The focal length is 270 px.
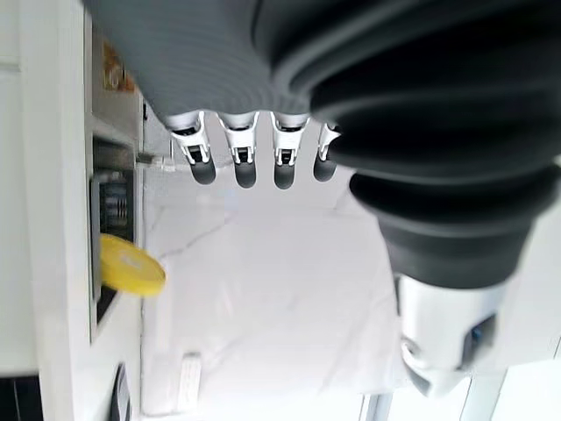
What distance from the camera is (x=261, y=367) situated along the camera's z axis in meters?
1.025

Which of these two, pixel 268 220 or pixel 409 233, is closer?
pixel 409 233

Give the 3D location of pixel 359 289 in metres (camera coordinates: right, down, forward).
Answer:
(0.311, 0.258, 1.104)

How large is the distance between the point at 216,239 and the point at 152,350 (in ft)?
1.360

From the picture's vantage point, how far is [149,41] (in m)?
0.055

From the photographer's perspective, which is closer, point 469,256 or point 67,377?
point 469,256

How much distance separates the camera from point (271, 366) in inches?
40.86

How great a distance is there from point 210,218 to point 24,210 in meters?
0.577

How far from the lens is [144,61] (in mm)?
62

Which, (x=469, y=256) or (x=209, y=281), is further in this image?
(x=209, y=281)

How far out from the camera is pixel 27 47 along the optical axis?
26.4cm

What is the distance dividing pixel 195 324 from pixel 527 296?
1412 millimetres

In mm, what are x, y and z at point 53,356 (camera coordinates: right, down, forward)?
(-294, 166, 344)

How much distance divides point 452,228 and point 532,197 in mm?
20

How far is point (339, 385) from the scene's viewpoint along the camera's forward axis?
1172 millimetres

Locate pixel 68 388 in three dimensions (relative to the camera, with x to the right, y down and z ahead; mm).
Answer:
(-310, 232, 387)

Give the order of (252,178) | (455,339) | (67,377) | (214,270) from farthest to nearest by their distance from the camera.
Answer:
1. (214,270)
2. (67,377)
3. (252,178)
4. (455,339)

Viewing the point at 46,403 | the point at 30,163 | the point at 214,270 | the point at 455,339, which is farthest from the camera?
the point at 214,270

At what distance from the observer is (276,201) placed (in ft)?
3.014

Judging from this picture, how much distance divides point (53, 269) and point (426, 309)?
1.352 feet

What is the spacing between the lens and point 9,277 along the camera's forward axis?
29.2 cm

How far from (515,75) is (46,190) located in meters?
0.411

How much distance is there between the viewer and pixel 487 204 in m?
0.070
